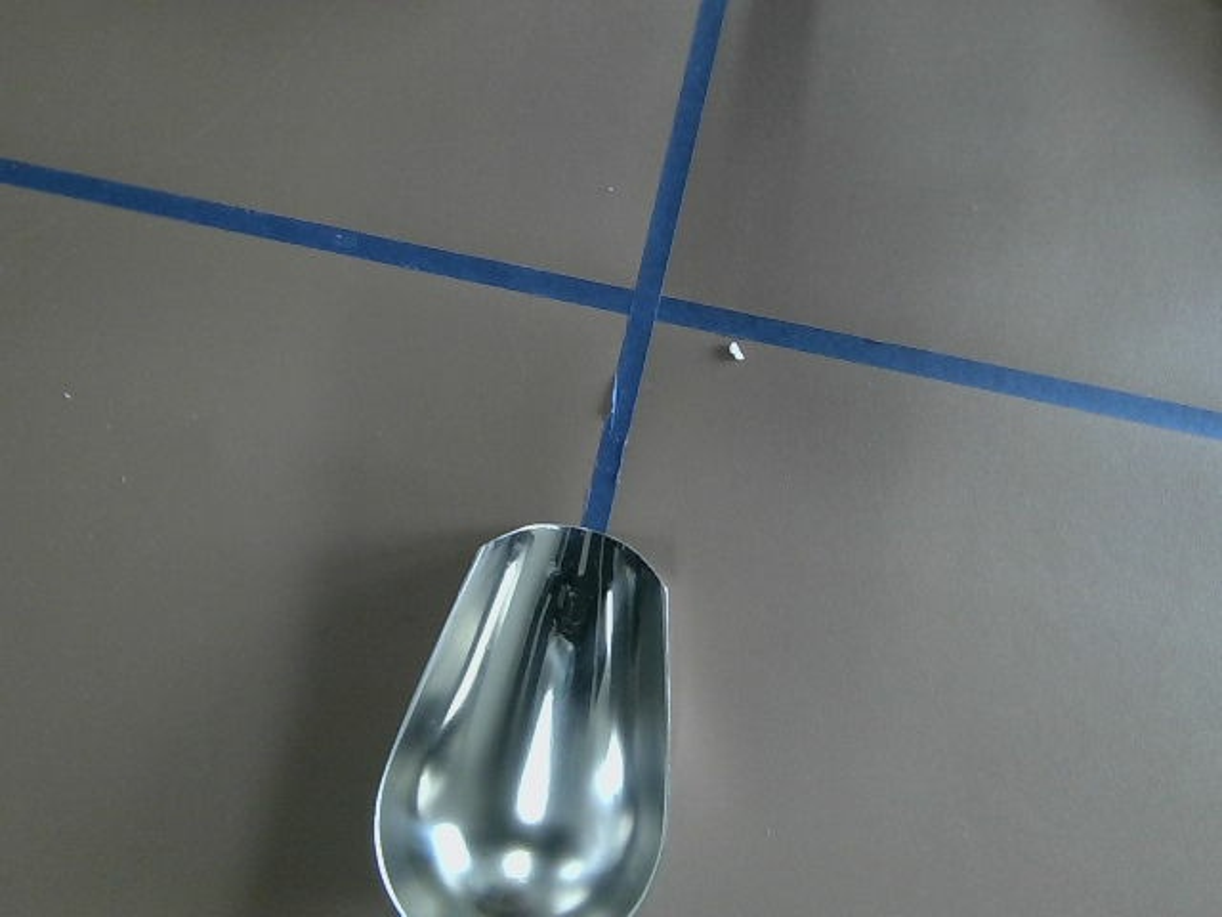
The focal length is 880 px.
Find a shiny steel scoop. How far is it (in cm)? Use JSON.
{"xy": [524, 782], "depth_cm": 31.1}
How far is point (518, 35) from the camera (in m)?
0.347
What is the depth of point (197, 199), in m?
0.350
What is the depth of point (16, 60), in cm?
35.5
